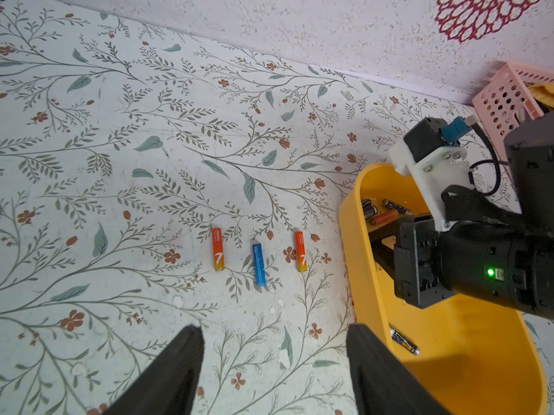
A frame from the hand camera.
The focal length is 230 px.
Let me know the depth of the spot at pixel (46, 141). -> 10.1 inches
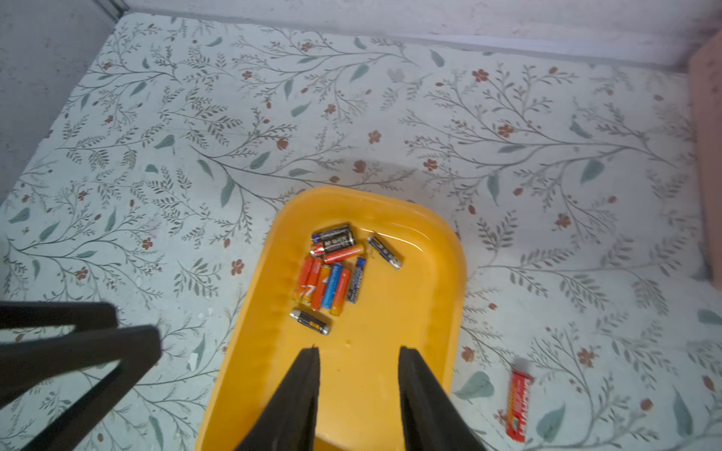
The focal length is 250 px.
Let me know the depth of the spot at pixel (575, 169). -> 10.4 inches
